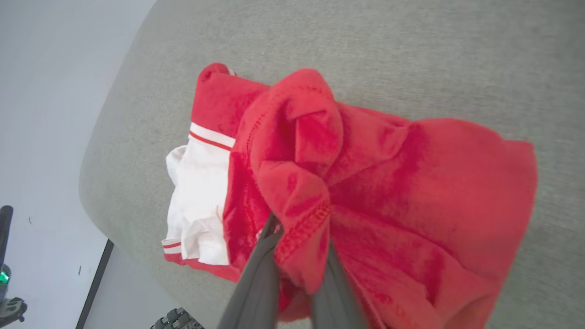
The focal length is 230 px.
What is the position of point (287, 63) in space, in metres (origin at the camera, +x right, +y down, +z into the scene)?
(-0.004, -0.097, 0.217)

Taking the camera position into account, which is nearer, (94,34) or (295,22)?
(295,22)

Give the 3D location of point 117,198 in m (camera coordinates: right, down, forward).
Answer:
(-0.260, 0.052, 0.330)

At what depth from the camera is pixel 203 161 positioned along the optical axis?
189 millimetres

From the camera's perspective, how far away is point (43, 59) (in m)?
0.636

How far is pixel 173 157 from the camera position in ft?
0.671

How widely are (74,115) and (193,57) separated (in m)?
0.728

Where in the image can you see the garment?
(411, 182)

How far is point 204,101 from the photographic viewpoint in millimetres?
186

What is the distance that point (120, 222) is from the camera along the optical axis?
318mm

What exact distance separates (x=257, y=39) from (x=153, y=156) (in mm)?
204

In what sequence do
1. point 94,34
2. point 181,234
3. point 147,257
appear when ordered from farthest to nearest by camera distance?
point 94,34
point 147,257
point 181,234

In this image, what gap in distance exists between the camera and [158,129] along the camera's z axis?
1.031 feet

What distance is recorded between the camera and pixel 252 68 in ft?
0.780

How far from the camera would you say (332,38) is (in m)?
0.203

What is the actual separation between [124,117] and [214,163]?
0.300 meters

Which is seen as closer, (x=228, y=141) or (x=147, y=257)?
(x=228, y=141)

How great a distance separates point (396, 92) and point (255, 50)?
0.157 meters
